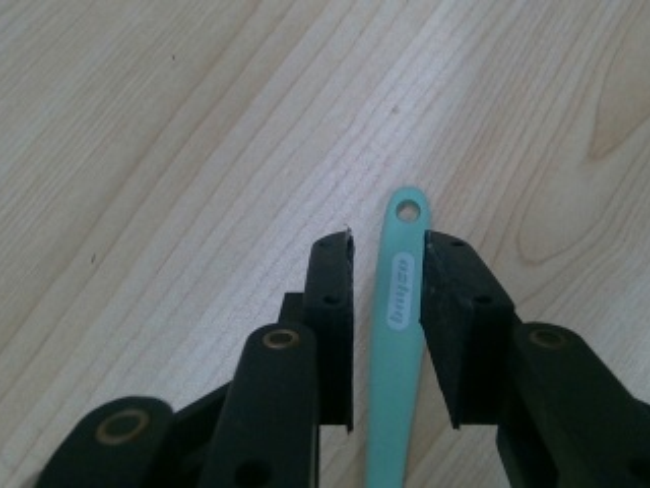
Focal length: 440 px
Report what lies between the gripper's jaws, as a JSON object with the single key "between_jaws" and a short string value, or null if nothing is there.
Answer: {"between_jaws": "teal handle"}
Camera distance of the surface at (315, 181)?
Answer: It's 15.3 cm away.
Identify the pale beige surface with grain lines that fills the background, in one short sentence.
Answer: It is a wooden or wood-look surface.
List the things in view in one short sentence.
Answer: A teal handle with a hole in its end, a black two-jawed gripper and a light wood-grain surface are in view.
Estimate how far from the lens the surface at (636, 371) is.
Answer: Somewhere near 13.3 cm.
